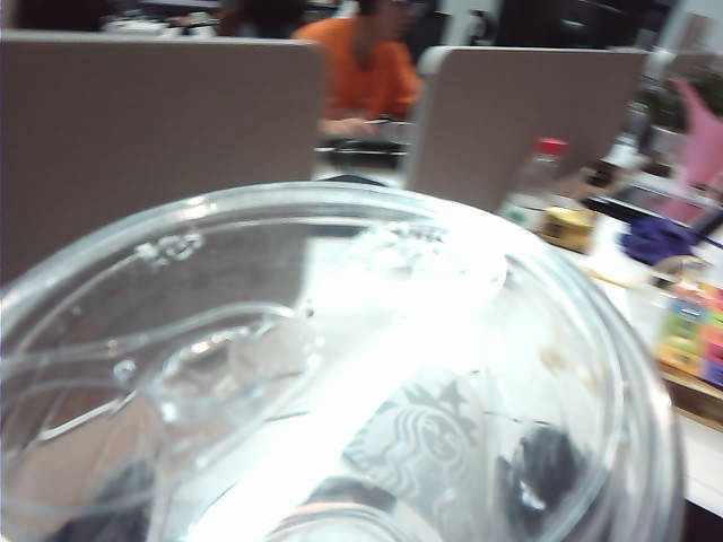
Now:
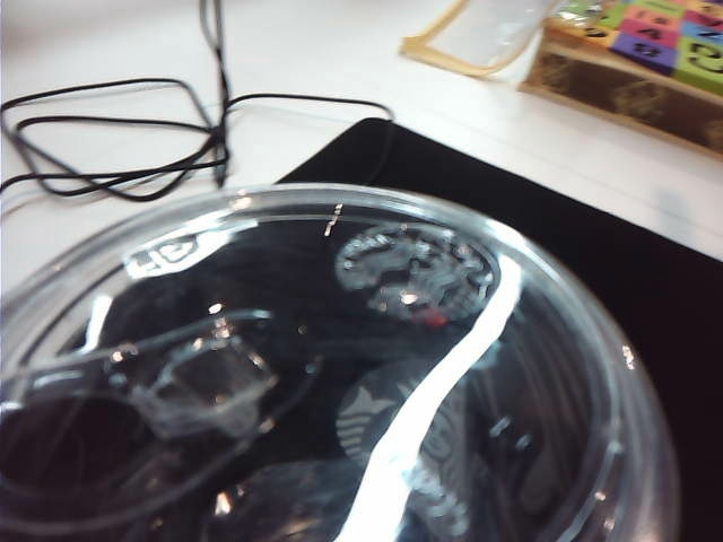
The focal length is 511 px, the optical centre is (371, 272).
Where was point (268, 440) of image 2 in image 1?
out of view
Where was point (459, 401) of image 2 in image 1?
out of view
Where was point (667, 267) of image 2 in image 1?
out of view
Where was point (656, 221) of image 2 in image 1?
out of view
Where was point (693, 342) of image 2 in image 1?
out of view
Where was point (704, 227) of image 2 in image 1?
out of view
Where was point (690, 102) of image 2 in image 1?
out of view
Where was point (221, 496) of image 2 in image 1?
out of view
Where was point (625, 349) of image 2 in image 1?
out of view
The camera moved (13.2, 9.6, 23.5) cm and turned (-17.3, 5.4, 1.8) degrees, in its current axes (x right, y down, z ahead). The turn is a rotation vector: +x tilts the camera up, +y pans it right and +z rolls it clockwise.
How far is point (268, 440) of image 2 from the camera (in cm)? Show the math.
Match in image 1: out of view, so can't triangulate
Estimated depth ~ 20.3 cm
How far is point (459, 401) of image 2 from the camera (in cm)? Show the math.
Match in image 1: out of view, so can't triangulate
Estimated depth ~ 21.3 cm
